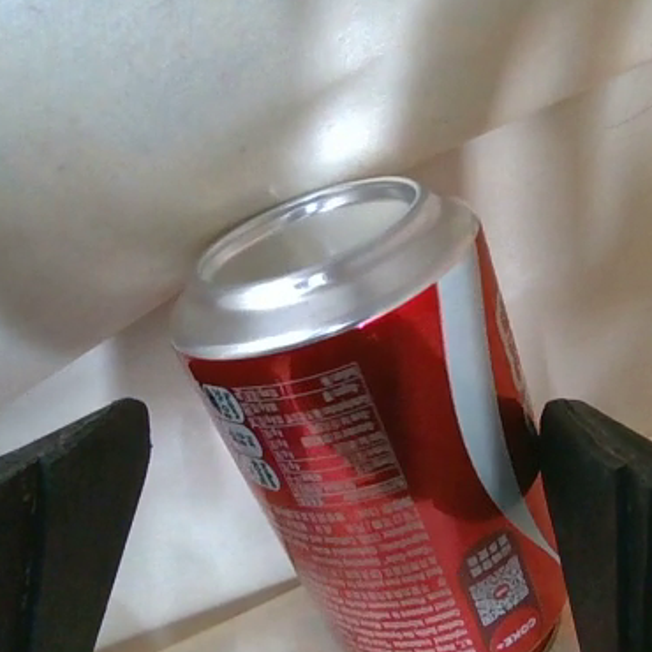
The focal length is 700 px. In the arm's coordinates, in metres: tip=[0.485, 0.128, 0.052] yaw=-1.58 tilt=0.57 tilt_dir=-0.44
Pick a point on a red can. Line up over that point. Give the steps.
Red can: at (379, 464)
Spot straight below the gripper: (342, 406)
Gap right in the picture ~ 0.000 m
Gap up in the picture ~ 0.003 m
Picture right, in the arm's axes = (cos(yaw), sin(yaw)) = (cos(-1.58), sin(-1.58)) = (-0.009, -1.000)
Picture up, in the arm's axes = (-sin(yaw), cos(yaw)) = (1.000, -0.009)
Move = gap right * picture right + gap up * picture up = 0.000 * (-0.009, -1.000) + 0.003 * (1.000, -0.009) = (0.003, 0.000) m
New position = tip + move = (0.485, 0.128) + (0.003, 0.000) = (0.488, 0.128) m
Distance to move = sqrt(0.003**2 + 0.000**2) = 0.003 m
Already lined up (within 0.02 m)? 0.003 < 0.02, so yes
